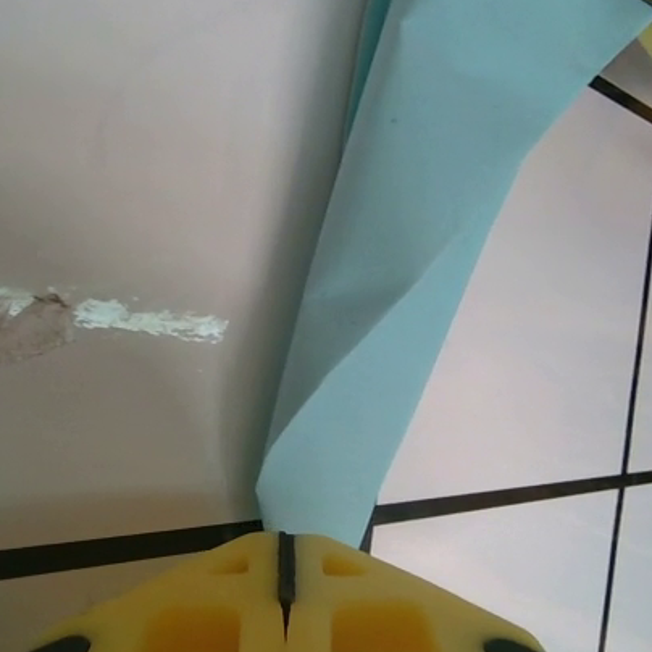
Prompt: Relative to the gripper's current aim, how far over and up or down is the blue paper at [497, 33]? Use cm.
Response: 3.5 cm right and 7.0 cm up should do it.

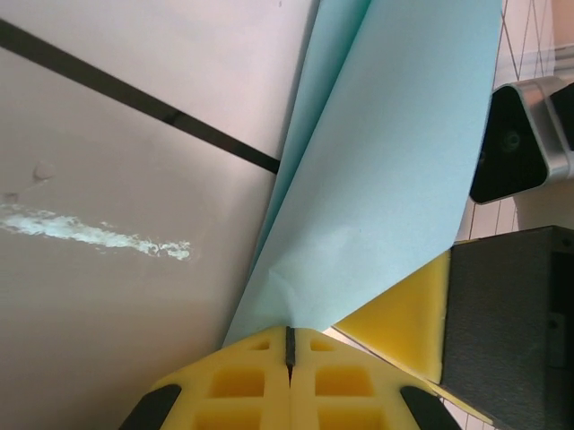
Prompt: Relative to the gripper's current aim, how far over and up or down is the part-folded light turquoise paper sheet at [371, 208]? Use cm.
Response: 2.0 cm right and 3.5 cm up should do it.

